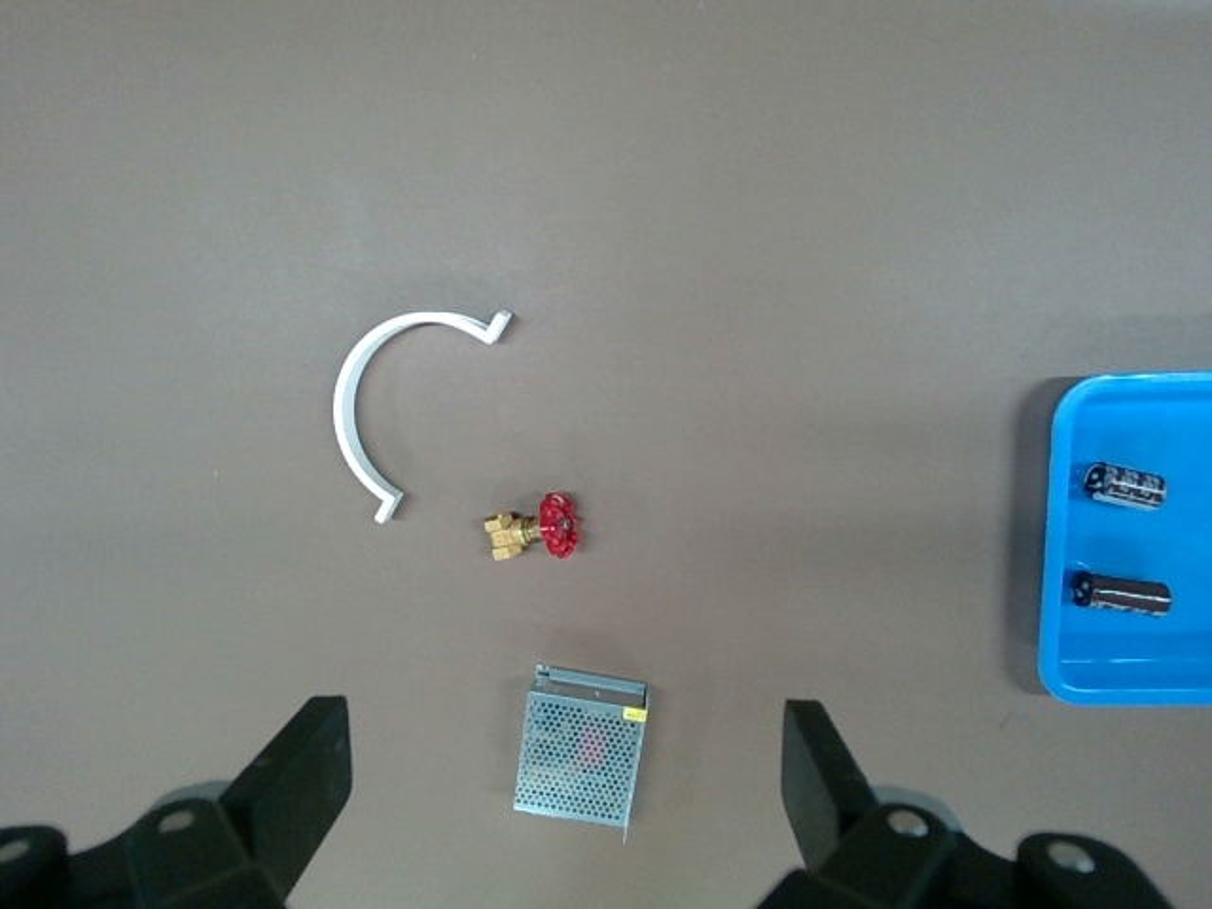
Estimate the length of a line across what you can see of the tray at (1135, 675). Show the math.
Actual span: about 26.4 cm
Opposite edges: (1123, 375), (1123, 705)
Span in the image = 705 - 375 = 330 px
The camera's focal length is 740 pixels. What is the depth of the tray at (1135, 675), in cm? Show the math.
Distance from the camera = focal length * actual span / span in the image = 740 * 26.4 / 330 = 59.2 cm
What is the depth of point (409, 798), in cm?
66.2
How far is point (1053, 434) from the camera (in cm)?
55.2
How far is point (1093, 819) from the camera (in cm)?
62.9
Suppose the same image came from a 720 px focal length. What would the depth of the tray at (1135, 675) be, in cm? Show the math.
Distance from the camera = focal length * actual span / span in the image = 720 * 26.4 / 330 = 57.6 cm
